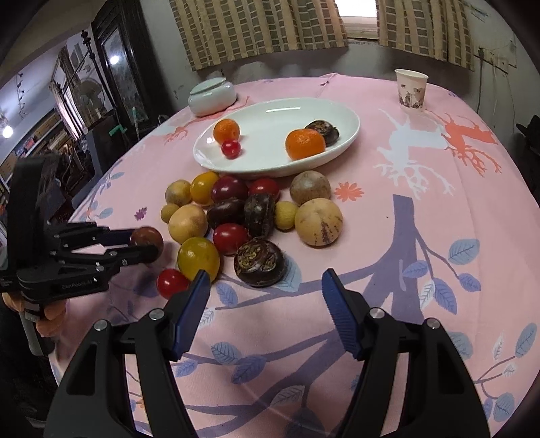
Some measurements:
If a pan meant to centre the paper cup went the wrong way, which edge of the view would the paper cup drift toward, right or left? Right
Suppose the red cherry tomato @ 171,282 and the paper cup traded spots. Would the red cherry tomato @ 171,282 then be farther from the camera than the paper cup? Yes
On the horizontal interval spanning the centers of the dark wrinkled fruit @ 259,262 and the paper cup, which end, left or right, is the paper cup at? Right
If each object's y is its pixel distance from the top edge of the image, which is farther from zero, the dark wrinkled fruit @ 259,262 or the paper cup? The dark wrinkled fruit
Scanning the image right to left, which of the red cherry tomato @ 171,282 or the dark wrinkled fruit @ 259,262 would the arm reach last? The red cherry tomato
If the red cherry tomato @ 171,282 were slid sideways to the nearer side edge of the photo, which edge would it reach, right or left? Left
